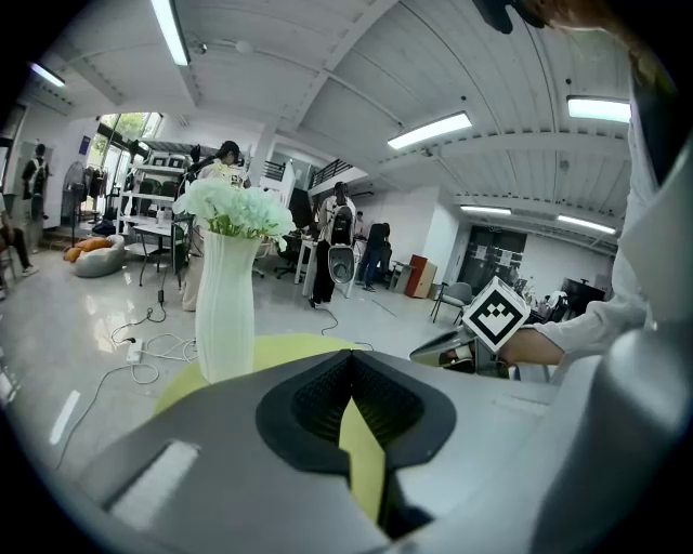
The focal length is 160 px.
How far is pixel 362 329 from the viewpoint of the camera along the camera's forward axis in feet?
5.887

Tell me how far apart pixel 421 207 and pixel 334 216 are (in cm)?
291.8

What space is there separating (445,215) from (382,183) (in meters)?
1.950

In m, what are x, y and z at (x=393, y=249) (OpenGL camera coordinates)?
(1.183, 0.614, -4.249)

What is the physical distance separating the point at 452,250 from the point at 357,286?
3044 mm

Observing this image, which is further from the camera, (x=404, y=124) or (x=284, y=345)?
(x=404, y=124)

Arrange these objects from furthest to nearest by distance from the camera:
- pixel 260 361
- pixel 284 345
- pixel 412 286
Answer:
1. pixel 412 286
2. pixel 284 345
3. pixel 260 361

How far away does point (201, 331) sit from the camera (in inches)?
6.65

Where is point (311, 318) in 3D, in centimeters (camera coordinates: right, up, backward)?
(-42.3, -51.8, -175.3)

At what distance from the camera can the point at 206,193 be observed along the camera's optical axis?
0.374 ft

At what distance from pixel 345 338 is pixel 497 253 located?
16.154 ft

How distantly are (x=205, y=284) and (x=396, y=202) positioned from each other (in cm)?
478.9

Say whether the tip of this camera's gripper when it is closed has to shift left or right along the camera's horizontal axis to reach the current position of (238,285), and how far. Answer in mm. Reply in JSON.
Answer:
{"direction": "left", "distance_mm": 150}

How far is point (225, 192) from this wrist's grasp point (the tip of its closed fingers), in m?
0.179

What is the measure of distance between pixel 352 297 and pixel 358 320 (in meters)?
0.772

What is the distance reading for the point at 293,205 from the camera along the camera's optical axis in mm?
6557

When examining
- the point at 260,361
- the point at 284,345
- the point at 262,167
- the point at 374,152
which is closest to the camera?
the point at 260,361

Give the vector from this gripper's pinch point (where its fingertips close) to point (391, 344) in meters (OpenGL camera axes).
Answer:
(0.437, -0.713, -1.502)

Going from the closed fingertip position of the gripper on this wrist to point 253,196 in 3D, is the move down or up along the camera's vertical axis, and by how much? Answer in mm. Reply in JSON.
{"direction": "up", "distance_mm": 132}

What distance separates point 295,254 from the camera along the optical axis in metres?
2.749

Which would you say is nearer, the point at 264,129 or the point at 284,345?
the point at 284,345

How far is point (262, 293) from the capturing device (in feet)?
6.506

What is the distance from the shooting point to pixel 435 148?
211.3cm

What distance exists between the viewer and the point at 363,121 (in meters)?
2.008

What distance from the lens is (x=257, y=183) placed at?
7.783 feet

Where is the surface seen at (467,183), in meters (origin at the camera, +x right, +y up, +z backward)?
(2.540, 1.922, -2.809)

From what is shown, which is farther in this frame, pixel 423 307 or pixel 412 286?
pixel 412 286
